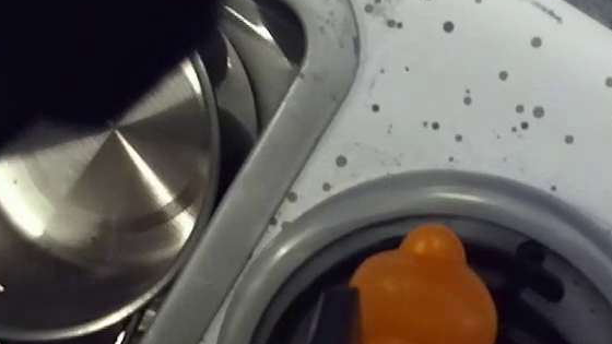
Which of these two is further from the camera: point (104, 153), point (459, 116)?
point (104, 153)
Tell me how far into the scene point (595, 309) sits, measured from the camera. Measure in m. Number only.
0.211
I need the actual distance from point (262, 340) to point (408, 172), not the on-screen one. Measure in m. Number only.
0.065
What is the distance between point (595, 309) and point (459, 116), measured point to point? Measure in m. Number only.
0.066
